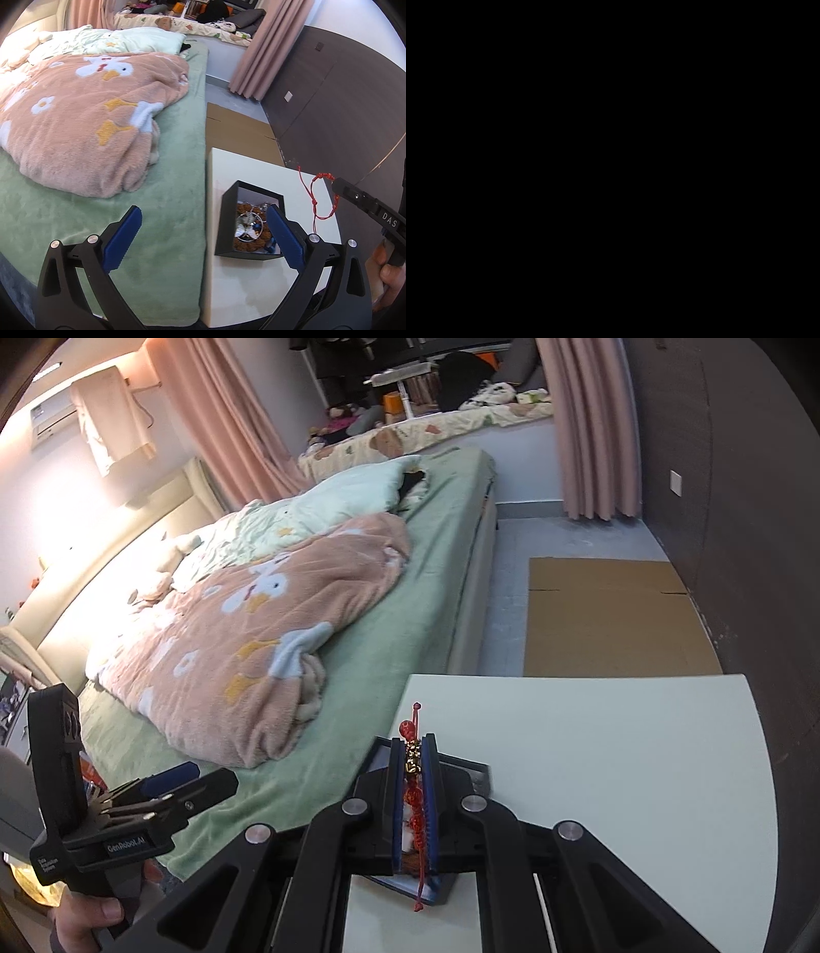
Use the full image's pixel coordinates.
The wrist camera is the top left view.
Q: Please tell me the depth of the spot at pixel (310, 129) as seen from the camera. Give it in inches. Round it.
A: approximately 37 in
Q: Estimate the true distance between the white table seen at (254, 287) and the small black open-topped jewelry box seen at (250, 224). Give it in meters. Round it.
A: approximately 0.12 m
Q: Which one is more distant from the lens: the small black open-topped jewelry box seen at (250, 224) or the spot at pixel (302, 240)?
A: the small black open-topped jewelry box seen at (250, 224)
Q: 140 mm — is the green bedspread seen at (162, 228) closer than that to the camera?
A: no
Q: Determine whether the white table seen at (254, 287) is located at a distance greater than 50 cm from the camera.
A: no
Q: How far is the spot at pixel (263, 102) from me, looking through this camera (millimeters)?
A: approximately 1679 mm
